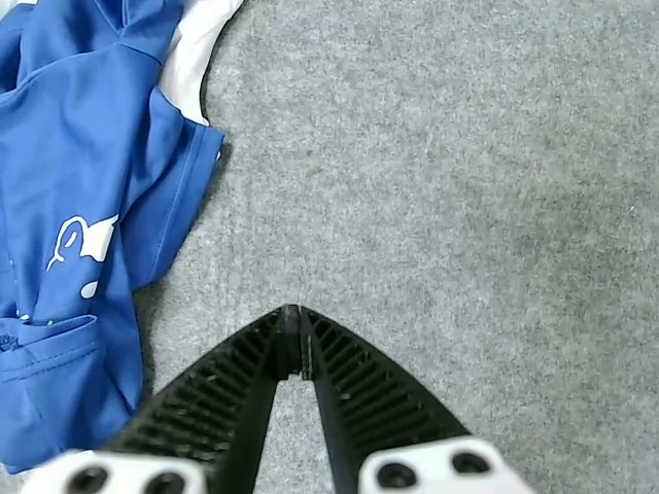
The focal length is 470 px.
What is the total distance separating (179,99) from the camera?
305 millimetres

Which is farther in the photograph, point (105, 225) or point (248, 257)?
point (248, 257)

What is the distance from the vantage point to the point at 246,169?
12.29 inches

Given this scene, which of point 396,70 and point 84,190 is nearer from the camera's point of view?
point 84,190

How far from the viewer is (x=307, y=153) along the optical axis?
1.021 feet

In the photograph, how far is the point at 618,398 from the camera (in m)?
0.279

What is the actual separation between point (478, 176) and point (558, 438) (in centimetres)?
16.5

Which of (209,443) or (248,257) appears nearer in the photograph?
(209,443)

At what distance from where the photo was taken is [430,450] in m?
0.077

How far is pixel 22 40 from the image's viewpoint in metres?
0.277

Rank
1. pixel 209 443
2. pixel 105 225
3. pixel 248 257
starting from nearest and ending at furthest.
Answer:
pixel 209 443 → pixel 105 225 → pixel 248 257

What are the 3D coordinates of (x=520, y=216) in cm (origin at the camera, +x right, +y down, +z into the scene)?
(12.8, -1.6, 29.5)

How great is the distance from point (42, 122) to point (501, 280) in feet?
0.979

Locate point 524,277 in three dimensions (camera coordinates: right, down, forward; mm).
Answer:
(128, 22, 291)

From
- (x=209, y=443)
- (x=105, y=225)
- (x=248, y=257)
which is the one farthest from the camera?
(x=248, y=257)

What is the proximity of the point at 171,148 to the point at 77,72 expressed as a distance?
0.068 metres

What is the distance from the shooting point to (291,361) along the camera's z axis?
12.2cm

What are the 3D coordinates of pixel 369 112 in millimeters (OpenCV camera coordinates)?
(35, -86, 311)

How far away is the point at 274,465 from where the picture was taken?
0.288 m

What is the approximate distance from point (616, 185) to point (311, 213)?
0.624ft

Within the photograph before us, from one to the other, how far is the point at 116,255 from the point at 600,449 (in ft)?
1.008

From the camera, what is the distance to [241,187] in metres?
0.311

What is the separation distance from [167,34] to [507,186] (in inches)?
9.18
